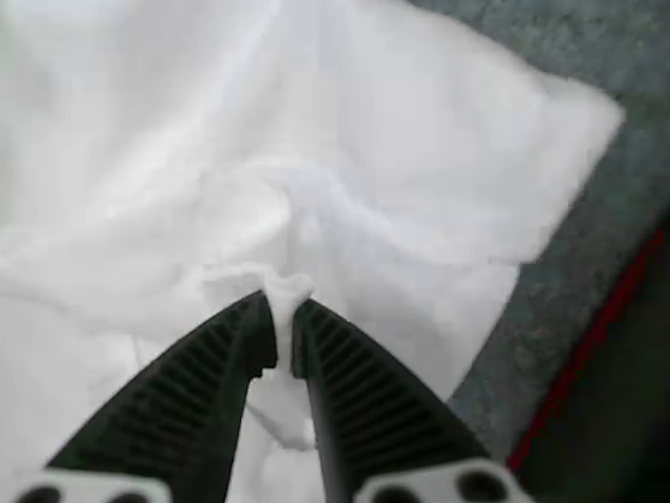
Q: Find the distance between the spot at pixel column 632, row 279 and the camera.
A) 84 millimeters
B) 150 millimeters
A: B
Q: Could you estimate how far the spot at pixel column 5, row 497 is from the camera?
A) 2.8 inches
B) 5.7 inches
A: A
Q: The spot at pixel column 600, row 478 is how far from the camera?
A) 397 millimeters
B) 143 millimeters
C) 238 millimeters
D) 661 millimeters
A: B
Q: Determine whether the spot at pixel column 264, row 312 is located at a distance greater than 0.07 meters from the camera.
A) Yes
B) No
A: A
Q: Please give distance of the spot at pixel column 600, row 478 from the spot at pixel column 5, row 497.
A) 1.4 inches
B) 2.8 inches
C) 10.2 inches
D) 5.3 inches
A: D
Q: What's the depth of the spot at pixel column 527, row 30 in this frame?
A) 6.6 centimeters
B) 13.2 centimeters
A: B
